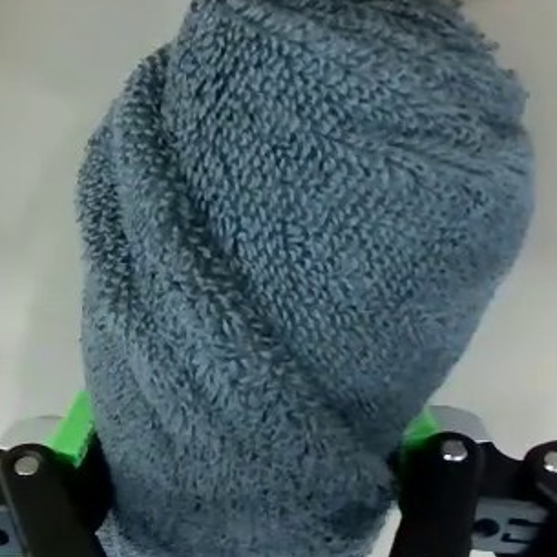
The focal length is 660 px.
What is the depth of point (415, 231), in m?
0.088
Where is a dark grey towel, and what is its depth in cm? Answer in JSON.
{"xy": [300, 278], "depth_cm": 9.1}
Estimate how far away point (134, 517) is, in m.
0.108
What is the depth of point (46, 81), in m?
0.164
